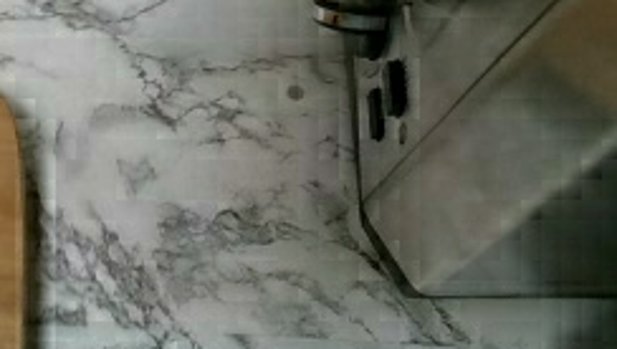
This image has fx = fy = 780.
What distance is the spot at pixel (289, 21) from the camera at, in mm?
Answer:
Roughly 289 millimeters.
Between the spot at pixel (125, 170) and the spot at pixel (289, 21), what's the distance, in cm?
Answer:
It's about 8.6 centimeters.
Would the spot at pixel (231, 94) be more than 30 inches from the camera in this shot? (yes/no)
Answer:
No.
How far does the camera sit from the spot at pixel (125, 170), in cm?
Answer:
The camera is 25.2 centimeters from the spot at pixel (125, 170).
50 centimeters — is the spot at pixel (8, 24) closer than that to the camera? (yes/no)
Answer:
Yes.
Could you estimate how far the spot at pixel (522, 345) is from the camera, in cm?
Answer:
Approximately 26.2 centimeters.
